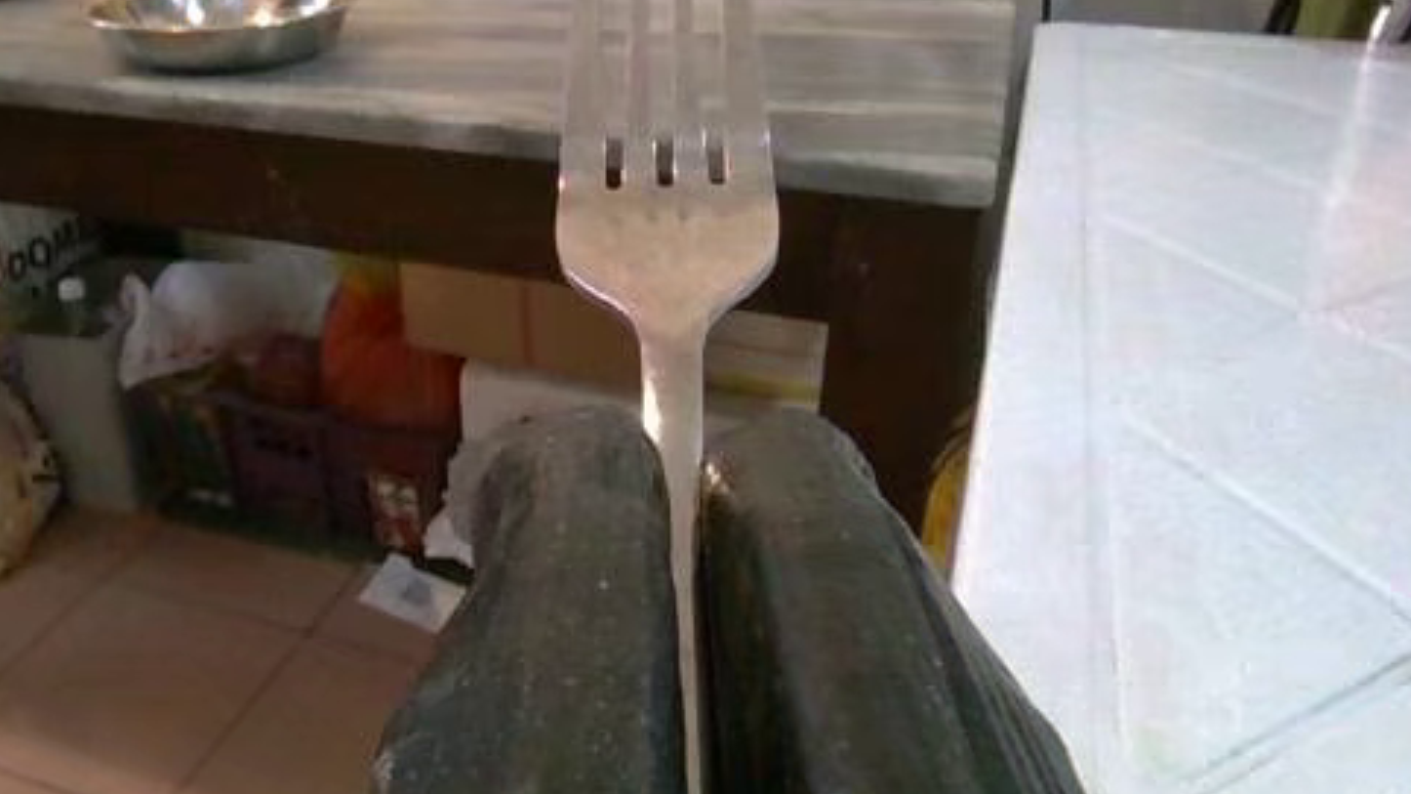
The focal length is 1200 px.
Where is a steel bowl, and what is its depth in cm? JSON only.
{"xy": [264, 36], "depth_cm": 64.7}
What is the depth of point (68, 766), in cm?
115.6
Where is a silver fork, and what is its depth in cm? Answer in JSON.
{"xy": [668, 244], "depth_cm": 12.4}
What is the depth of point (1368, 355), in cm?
35.6
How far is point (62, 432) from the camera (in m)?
1.46
